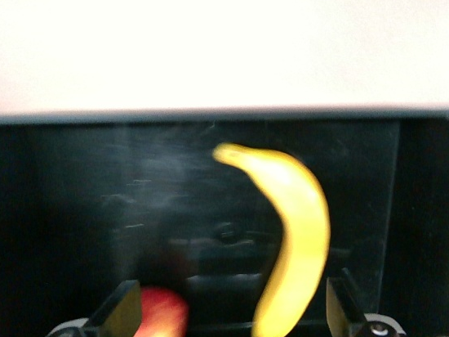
Prompt: image from the wrist: is it up or down to get on the box @ (433, 212)
Response: up

Prompt: Must the end effector translate rightward to align with the yellow banana @ (298, 236)?
Response: yes

Prompt: How much reach is still needed along the approach axis to get level with the box @ (433, 212)? Give it in centimeters. Leave out the unit.
Response: 7.9

Prompt: To line the hand up with the red-yellow apple @ (160, 326), how far left or right, and how far up or down? Give it in centimeters. Leave out the unit. Use signs: + is right and up.
Response: -6.8, -7.7

Prompt: Give me the range from the camera to the red-yellow apple @ (160, 326). Give it in centimeters. Leave out the unit.
Response: 25.8

Prompt: Give the horizontal offset in the image from the fingertips to the box @ (433, 212). Give it in centimeters. Leave out the unit. Positive means right.
Response: +14.6

